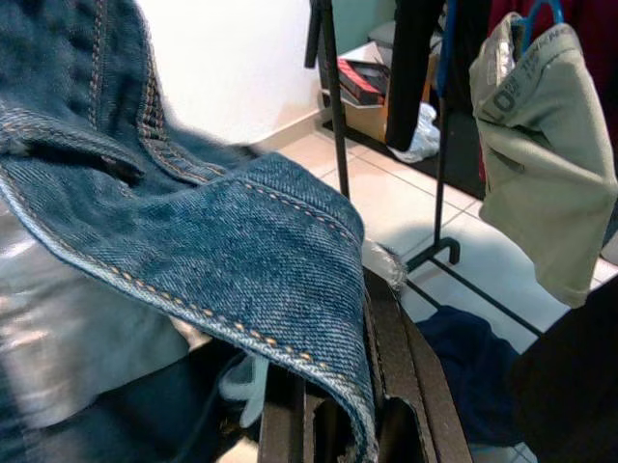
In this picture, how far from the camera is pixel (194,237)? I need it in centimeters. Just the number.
8.5

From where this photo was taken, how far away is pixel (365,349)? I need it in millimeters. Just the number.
72

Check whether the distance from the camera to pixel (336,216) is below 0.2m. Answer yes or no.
Yes.

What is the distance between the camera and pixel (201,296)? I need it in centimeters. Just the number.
6.7

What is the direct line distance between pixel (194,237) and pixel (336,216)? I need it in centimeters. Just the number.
3.1

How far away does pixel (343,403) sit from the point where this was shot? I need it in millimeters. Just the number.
61

